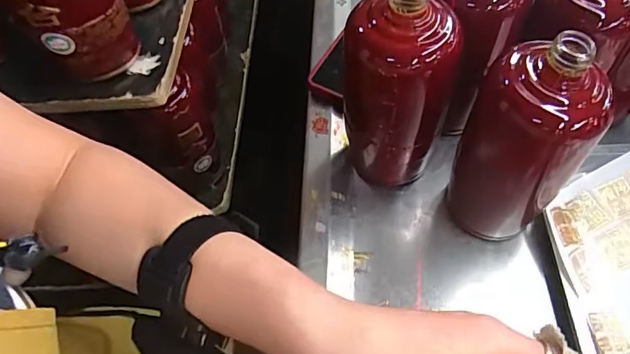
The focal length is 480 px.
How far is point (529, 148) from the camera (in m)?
0.319
